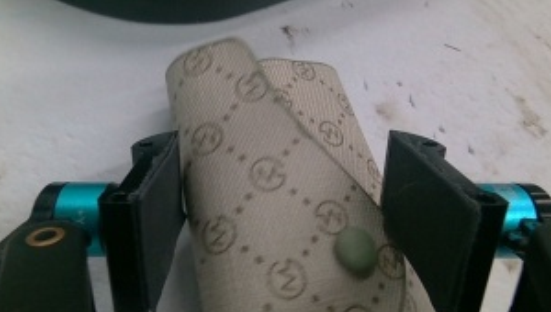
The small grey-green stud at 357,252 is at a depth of 3.5 inches.
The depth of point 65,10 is 5.4 inches.
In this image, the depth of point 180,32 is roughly 5.9 inches.
